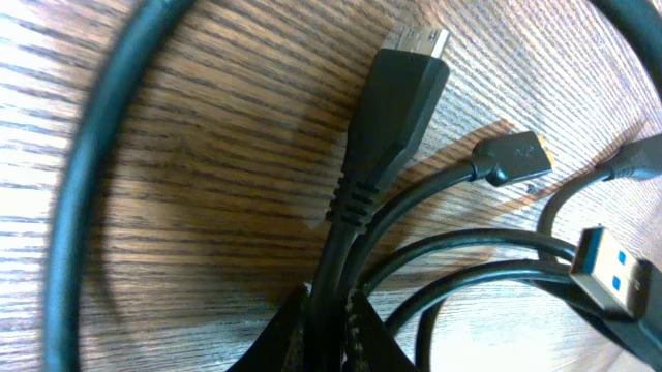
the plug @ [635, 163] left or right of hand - right
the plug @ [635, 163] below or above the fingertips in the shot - above
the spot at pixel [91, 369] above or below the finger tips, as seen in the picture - below
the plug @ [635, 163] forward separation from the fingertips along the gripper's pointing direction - 9 cm
